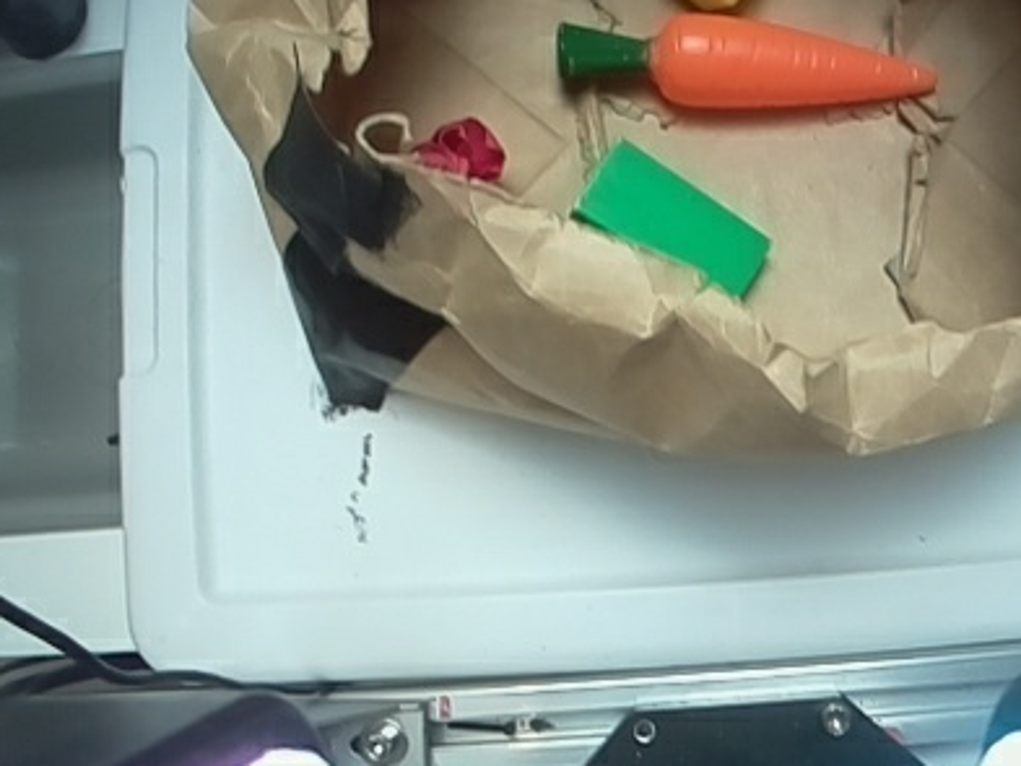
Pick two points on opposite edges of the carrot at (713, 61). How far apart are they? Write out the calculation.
Physical span ≈ 11.0 cm
Opposite edges: (559, 61), (902, 61)
Span in pixels = 902 - 559 = 343 px
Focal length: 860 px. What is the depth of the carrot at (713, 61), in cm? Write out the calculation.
Distance from the camera = focal length * physical span / span in pixels = 860 * 11.0 / 343 = 27.6 cm
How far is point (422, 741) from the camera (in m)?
0.265
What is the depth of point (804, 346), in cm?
27.6
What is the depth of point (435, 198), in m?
0.177
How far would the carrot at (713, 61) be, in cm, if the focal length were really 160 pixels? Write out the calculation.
Distance from the camera = focal length * physical span / span in pixels = 160 * 11.0 / 343 = 5.1 cm
